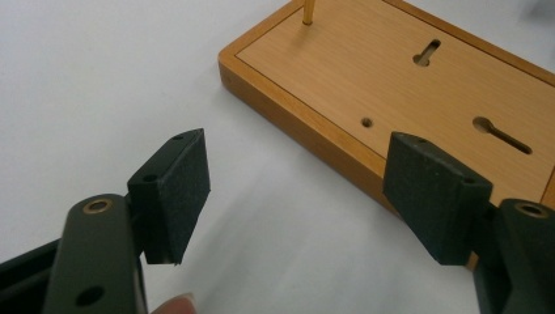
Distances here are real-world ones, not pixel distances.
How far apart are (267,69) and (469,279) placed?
13.5 centimetres

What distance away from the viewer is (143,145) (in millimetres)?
147

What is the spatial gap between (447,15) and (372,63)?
0.113 metres

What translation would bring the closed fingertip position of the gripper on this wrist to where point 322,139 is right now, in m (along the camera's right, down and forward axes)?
(0.016, -0.004, 0.026)

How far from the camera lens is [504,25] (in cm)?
20.9

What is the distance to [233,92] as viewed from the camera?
0.540 ft

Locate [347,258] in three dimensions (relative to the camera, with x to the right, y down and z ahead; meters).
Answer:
(0.031, 0.045, 0.125)

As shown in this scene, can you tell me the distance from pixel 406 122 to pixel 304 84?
0.053 meters

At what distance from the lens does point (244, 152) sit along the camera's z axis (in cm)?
14.8

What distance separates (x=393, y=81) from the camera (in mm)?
147

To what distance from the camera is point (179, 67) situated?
0.576 ft

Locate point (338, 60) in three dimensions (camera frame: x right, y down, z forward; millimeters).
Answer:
(33, -52, 153)

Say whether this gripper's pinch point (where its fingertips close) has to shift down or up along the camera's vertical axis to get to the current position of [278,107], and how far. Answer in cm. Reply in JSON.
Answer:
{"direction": "up", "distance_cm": 2.0}

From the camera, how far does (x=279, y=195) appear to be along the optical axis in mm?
138

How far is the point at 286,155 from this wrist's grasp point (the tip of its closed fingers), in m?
0.041

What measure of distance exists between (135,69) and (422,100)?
164 mm

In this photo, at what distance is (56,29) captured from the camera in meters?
0.186

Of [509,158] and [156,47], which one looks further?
[156,47]

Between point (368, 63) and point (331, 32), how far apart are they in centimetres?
3.0

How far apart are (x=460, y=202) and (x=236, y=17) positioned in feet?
0.612

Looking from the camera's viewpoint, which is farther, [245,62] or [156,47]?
[156,47]

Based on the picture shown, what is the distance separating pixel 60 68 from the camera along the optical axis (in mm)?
170

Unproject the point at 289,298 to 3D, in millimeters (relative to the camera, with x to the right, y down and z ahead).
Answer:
(5, 58, 116)

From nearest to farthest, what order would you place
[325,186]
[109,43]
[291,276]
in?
1. [291,276]
2. [325,186]
3. [109,43]

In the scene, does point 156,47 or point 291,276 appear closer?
point 291,276

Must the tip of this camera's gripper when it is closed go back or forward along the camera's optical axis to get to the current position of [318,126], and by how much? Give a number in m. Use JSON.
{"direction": "forward", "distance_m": 0.026}

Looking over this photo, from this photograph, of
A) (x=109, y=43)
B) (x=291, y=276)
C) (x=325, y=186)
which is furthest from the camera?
(x=109, y=43)
